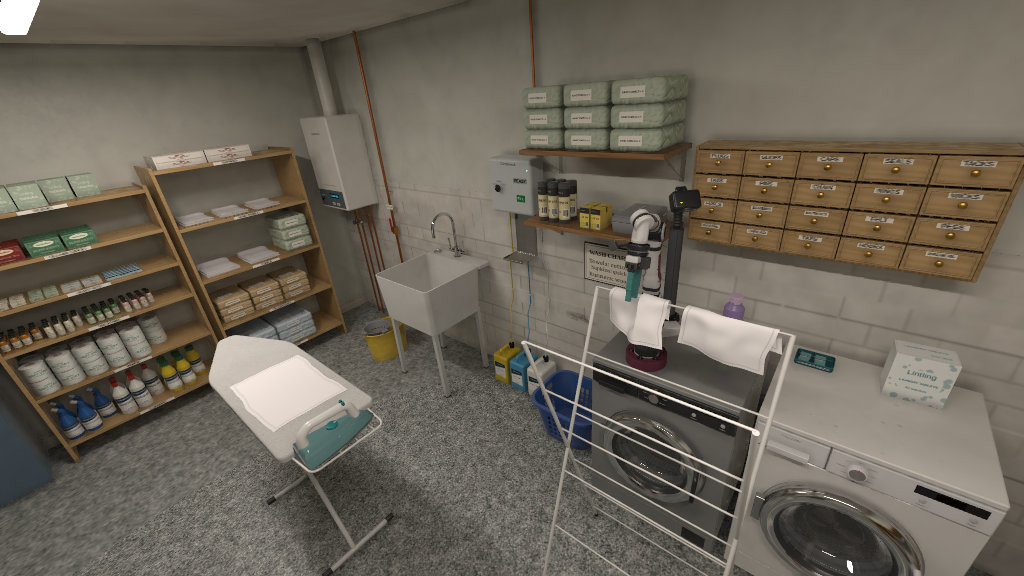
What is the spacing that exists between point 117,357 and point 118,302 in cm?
43.0

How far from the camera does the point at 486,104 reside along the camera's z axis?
242.9 cm

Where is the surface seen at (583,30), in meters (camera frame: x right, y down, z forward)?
(0.332, -1.197, 1.907)

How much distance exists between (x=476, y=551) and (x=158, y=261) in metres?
2.87

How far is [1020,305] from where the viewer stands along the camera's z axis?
1.35 metres

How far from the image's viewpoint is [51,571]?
201.6 centimetres

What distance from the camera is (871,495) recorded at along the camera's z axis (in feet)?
4.30

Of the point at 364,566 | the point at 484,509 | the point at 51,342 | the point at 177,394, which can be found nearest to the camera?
the point at 364,566

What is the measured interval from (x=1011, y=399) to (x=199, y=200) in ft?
15.07

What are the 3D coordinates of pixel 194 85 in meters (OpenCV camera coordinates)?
(-2.284, -1.457, 2.953)

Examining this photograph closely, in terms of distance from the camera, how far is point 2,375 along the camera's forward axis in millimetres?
2561

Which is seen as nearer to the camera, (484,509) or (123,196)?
(484,509)

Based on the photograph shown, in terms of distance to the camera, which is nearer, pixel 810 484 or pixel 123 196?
pixel 810 484

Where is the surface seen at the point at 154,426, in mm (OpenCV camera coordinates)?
(-2535, 982, 2910)

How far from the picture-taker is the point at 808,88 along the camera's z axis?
1.48 metres

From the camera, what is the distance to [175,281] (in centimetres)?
312.5

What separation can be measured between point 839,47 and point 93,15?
3.09 metres

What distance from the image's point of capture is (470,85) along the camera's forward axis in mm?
2451

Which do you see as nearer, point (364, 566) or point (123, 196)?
point (364, 566)

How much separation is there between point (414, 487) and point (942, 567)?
7.033ft

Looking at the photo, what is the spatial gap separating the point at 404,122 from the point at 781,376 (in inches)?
109.32

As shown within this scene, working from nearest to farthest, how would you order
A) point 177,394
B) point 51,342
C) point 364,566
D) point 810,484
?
point 810,484
point 364,566
point 51,342
point 177,394

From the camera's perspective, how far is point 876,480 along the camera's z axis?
4.195 ft
